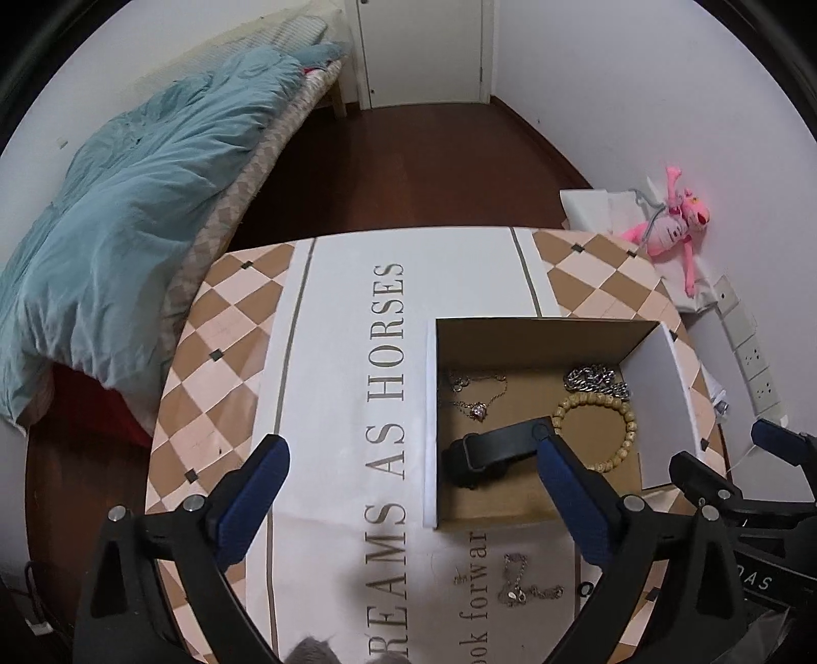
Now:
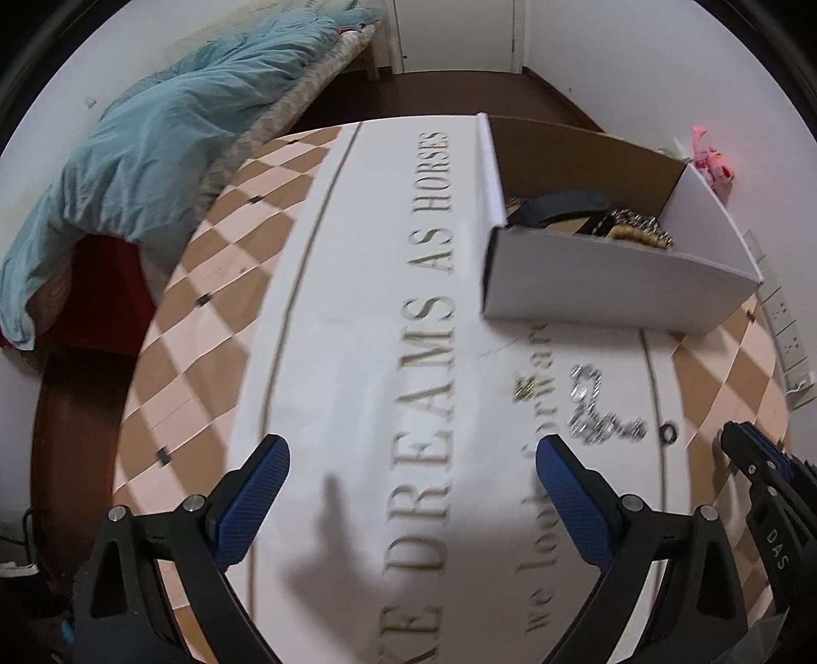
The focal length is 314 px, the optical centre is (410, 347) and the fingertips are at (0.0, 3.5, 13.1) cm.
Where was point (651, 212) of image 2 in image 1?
[612, 361]
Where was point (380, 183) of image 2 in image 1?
[335, 354]
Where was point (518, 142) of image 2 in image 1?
[465, 332]
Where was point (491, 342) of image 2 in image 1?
[436, 544]
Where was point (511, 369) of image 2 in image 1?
[452, 562]
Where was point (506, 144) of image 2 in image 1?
[456, 340]
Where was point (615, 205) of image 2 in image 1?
[573, 366]
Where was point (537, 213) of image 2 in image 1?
[477, 456]
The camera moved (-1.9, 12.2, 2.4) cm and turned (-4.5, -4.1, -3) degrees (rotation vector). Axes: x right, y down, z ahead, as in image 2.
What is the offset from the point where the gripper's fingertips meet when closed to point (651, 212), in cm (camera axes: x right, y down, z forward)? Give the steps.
Match in image 1: (612, 361)
Lens distortion: too large to triangulate
Depth ≈ 19.2 cm
Right of the camera ≈ 20.8 cm
Down from the camera ≈ -11.6 cm
Offset = (right, down, depth) - fingertips = (20.8, -11.6, 19.2) - (0.0, 3.5, 13.1) = (20.8, -15.1, 6.1) cm
Between the fingers? no
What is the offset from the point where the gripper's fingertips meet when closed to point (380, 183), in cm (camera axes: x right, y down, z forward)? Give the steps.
Match in image 1: (335, 354)
Lens distortion: too large to triangulate
Depth ≈ 23.9 cm
Right of the camera ≈ -2.6 cm
Down from the camera ≈ -13.8 cm
Offset = (right, down, depth) - fingertips = (-2.6, -13.8, 23.9) - (0.0, 3.5, 13.1) = (-2.6, -17.3, 10.8) cm
Between the fingers? no
